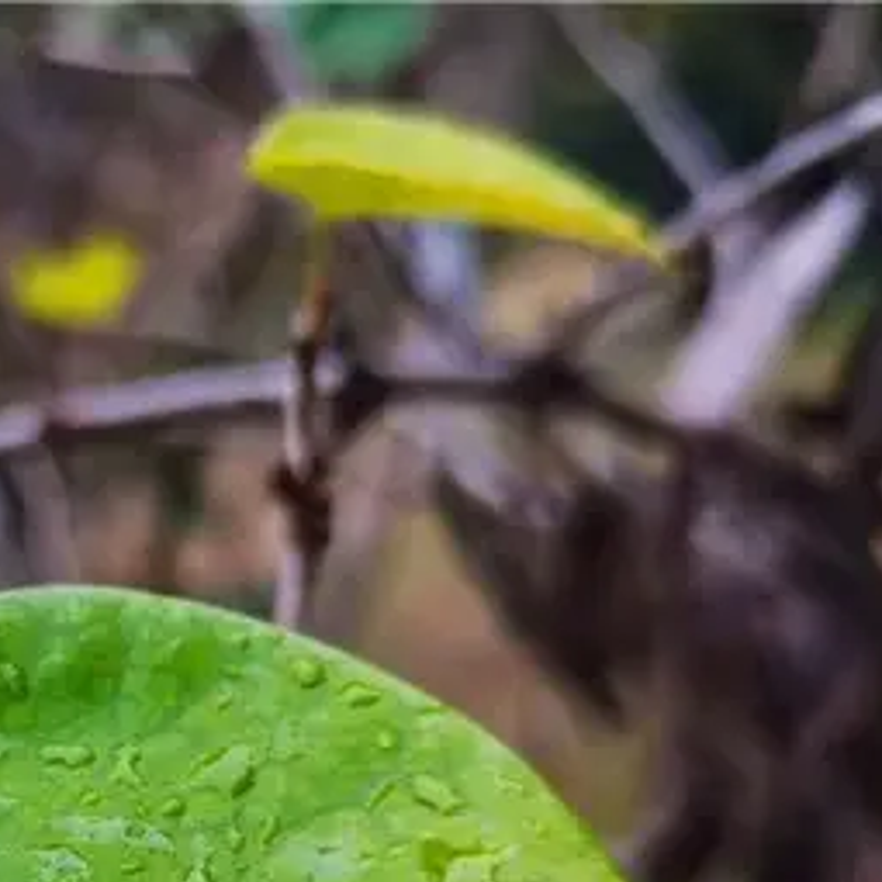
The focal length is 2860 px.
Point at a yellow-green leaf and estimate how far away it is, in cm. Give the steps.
Position in the image: (434, 174)
Edge pixels: (257, 140), (645, 223)
Size in the image = √((645 - 257)² + (223 - 140)²) = 397 px
Physical size ≈ 3.6 cm
Depth = focal length × physical size / size in the image = 2860 × 3.6 / 397 = 25.9 cm
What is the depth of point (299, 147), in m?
0.26
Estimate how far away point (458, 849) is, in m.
0.21
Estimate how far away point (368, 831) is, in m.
0.21
